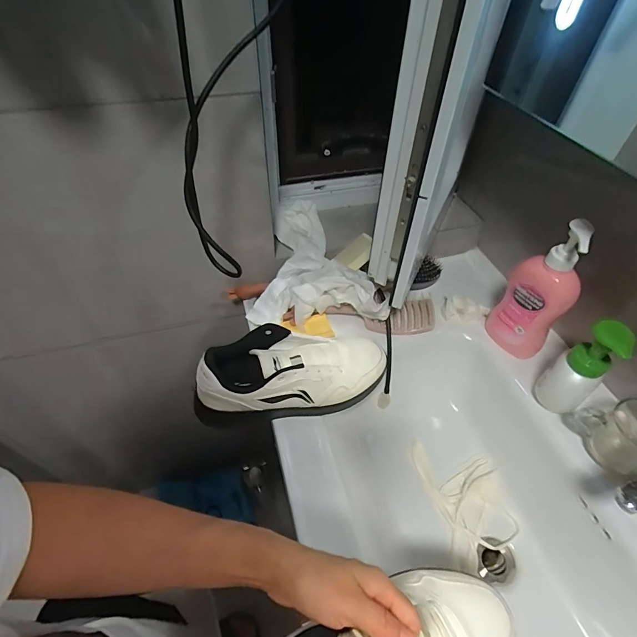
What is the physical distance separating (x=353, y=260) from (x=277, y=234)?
0.143 metres

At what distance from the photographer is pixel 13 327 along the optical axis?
653 mm

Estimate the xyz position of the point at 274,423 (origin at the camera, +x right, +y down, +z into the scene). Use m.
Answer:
(-0.063, 0.152, 0.542)

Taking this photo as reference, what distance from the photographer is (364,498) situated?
588 millimetres

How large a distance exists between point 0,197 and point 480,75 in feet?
2.091

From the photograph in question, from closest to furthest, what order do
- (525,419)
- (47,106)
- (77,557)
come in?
(77,557), (47,106), (525,419)

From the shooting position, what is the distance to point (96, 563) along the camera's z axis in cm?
26.1

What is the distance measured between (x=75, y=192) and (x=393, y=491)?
62.9 centimetres

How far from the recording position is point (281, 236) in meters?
0.664

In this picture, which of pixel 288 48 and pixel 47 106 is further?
pixel 288 48

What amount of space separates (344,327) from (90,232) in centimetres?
43.3

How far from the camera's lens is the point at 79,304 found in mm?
654

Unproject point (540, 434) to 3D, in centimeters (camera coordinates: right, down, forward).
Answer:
(36.7, 19.2, 61.7)

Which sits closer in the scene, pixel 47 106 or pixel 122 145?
pixel 47 106

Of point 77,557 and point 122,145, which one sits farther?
point 122,145

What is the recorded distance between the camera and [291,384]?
483 mm

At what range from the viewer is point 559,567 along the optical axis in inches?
22.22

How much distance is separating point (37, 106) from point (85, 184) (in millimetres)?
95

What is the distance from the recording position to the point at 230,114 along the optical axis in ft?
1.520

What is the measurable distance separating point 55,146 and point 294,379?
39.9 cm

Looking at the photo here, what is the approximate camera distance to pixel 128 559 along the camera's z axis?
0.267 metres

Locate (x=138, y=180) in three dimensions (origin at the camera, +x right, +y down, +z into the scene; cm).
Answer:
(-23.7, -18.2, 49.2)

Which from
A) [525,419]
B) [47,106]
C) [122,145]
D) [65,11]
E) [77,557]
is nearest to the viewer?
[77,557]
